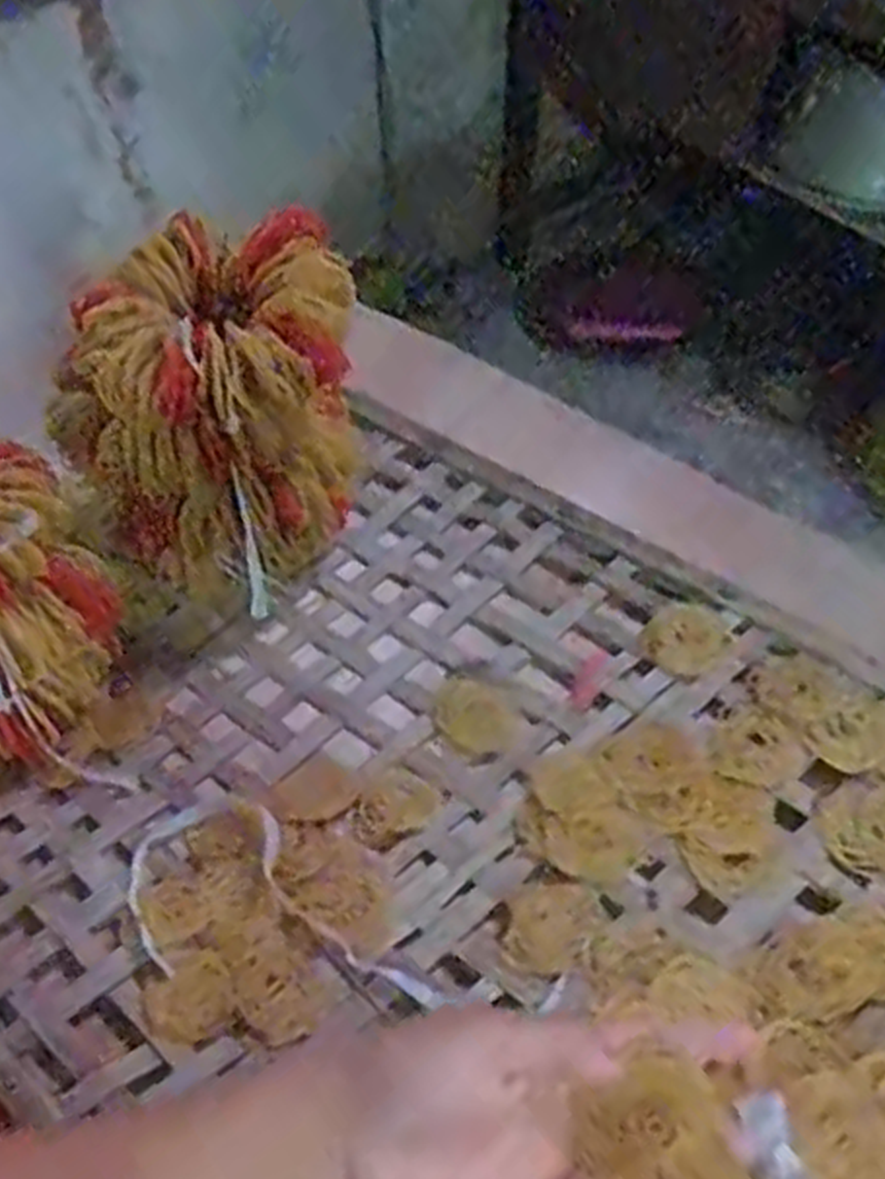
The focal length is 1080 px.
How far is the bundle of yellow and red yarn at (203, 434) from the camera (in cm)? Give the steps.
Edges: (200, 218), (200, 604)
Physical size ~ 28.2 cm
Size in pixels = 604 - 218 = 386 px
Depth = focal length * physical size / size in pixels = 1080 * 28.2 / 386 = 78.9 cm
